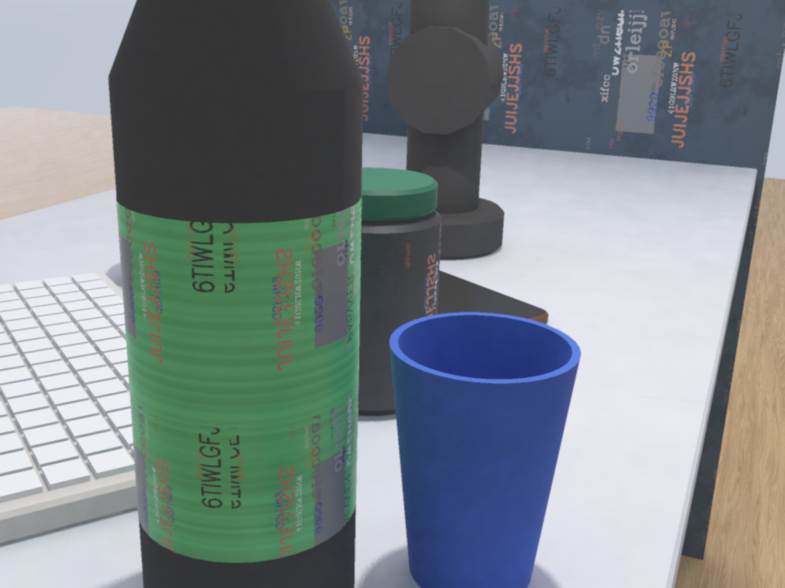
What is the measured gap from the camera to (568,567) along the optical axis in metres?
0.356

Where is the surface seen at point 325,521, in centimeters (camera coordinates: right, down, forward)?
(-2.2, 7.4, 29.7)

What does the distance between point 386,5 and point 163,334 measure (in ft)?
3.844

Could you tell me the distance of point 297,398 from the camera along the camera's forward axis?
27.5 centimetres

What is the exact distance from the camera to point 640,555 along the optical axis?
0.365 metres

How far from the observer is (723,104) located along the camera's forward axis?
121.0 cm

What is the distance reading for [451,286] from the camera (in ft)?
2.186

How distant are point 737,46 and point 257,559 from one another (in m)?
1.101

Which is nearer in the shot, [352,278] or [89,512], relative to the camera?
[352,278]

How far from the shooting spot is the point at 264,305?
0.857ft

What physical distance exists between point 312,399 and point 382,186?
7.50 inches

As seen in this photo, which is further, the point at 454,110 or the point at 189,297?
the point at 454,110

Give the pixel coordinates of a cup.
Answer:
(478, 442)

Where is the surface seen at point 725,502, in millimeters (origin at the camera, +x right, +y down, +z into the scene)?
(575, 360, 1570)

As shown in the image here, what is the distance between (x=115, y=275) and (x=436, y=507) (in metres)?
0.447

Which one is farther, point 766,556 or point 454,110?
point 766,556

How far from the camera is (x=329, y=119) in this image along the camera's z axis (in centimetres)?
25.6

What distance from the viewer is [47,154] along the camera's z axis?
14.841ft
